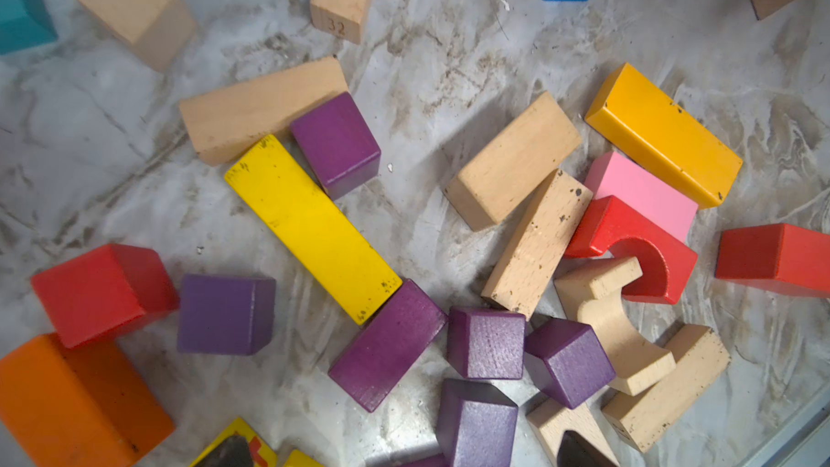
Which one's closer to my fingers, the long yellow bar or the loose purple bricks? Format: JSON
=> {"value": "loose purple bricks"}
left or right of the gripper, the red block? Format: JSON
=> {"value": "left"}
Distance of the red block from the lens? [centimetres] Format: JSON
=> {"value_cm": 11.8}
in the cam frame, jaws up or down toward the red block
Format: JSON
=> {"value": "up"}
